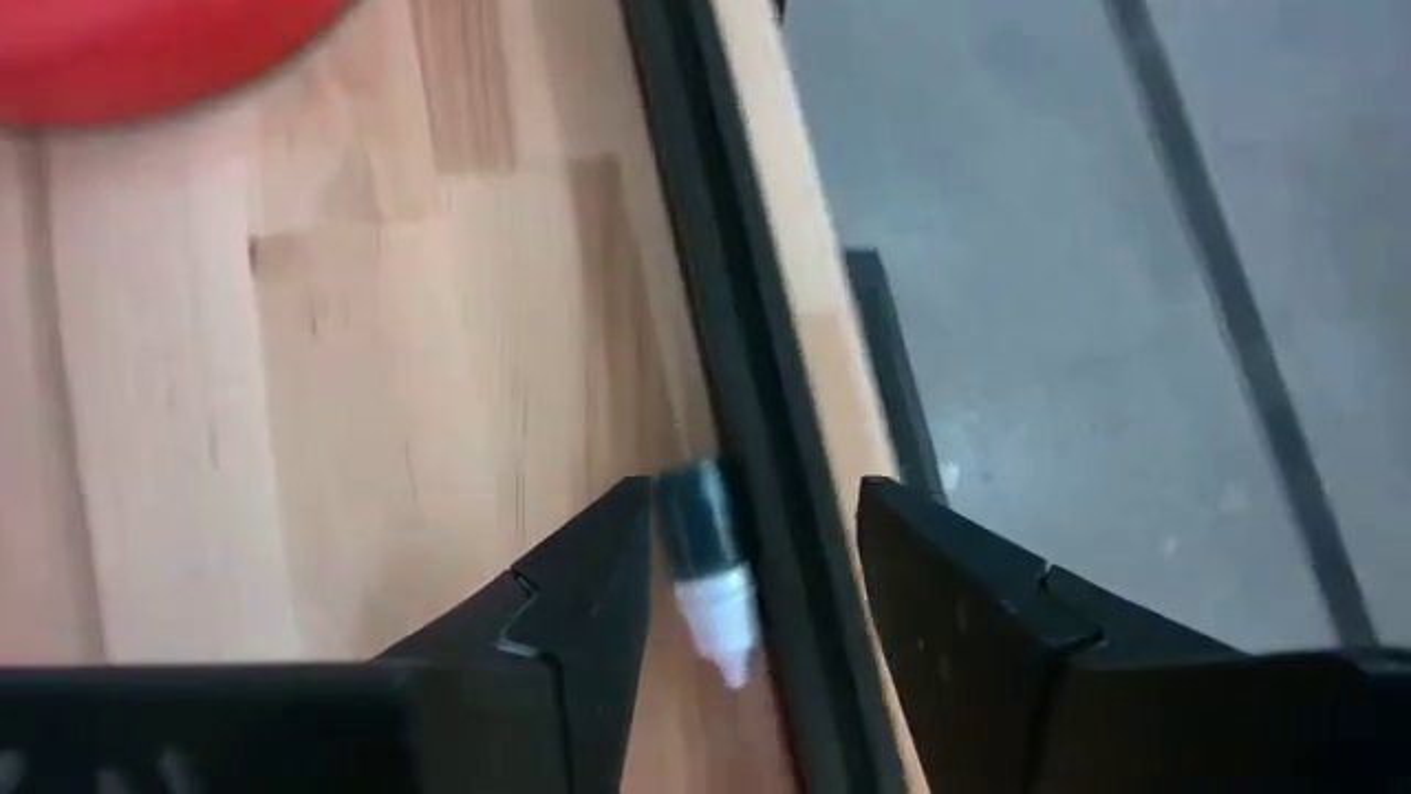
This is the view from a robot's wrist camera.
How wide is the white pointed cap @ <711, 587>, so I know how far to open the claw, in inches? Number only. 0.6
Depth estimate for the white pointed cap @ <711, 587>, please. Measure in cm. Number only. 15.0
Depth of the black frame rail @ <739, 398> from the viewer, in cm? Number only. 16.2
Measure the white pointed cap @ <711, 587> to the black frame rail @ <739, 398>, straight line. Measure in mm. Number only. 42
